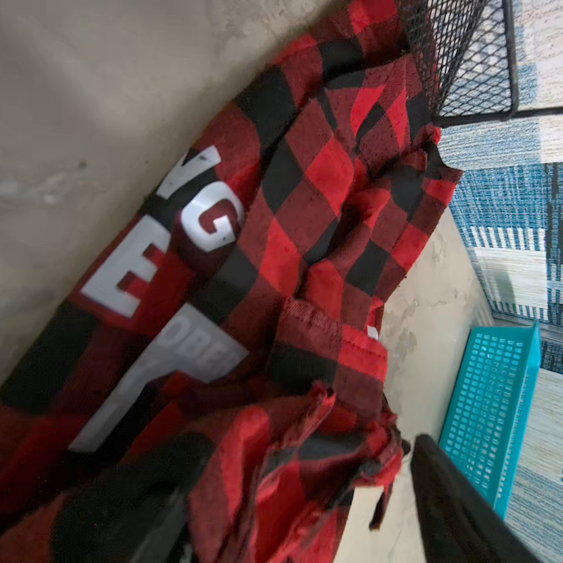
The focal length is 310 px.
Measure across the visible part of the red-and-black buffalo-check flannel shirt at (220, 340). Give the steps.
Physical size ~ 17.5 cm
Opposite edges: (105, 249), (393, 478)
Size in the image = sqrt((393 - 105)**2 + (478 - 249)**2) = 368 px
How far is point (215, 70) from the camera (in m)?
0.169
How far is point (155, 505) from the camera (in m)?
0.061
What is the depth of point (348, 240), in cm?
24.0
